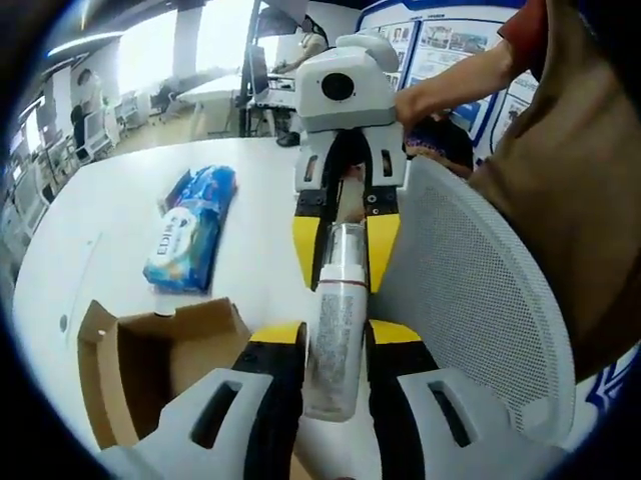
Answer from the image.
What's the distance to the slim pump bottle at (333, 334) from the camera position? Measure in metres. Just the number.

0.099

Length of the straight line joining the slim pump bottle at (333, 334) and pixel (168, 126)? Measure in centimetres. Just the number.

418.1

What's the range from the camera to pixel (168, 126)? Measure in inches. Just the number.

100.6

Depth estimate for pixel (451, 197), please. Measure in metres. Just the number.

0.235

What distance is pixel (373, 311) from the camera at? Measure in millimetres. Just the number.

312

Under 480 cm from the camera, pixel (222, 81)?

Yes.

